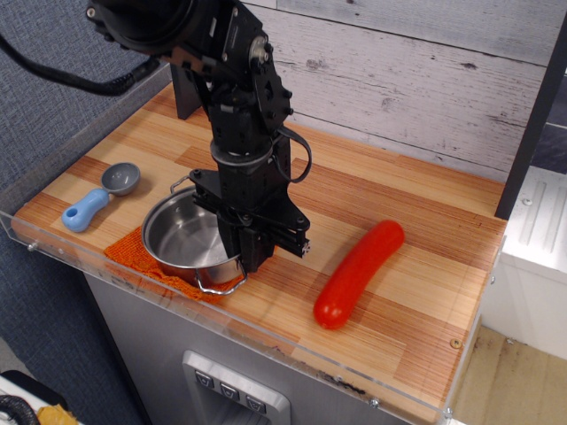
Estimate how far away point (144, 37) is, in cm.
21.9
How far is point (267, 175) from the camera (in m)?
0.36
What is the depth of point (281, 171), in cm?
37.6
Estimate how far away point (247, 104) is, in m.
0.32
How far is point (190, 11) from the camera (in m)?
0.22
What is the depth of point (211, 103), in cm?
32.2
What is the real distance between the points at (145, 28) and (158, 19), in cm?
0.9
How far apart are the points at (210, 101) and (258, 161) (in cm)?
4.7
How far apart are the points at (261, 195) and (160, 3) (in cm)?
17.4
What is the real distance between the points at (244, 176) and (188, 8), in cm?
14.3
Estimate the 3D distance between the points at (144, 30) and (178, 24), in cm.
1.4
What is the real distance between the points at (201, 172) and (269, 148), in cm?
7.7
